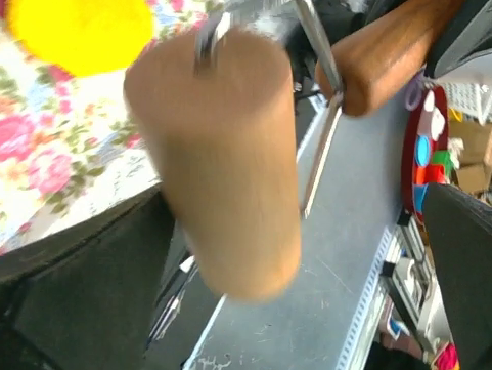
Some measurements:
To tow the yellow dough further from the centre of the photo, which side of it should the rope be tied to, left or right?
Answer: left
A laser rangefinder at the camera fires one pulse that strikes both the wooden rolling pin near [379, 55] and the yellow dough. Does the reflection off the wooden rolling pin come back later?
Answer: no
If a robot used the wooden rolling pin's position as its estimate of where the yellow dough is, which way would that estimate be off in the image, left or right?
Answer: right
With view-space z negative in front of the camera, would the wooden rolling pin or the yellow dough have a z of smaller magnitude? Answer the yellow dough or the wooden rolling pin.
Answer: the wooden rolling pin
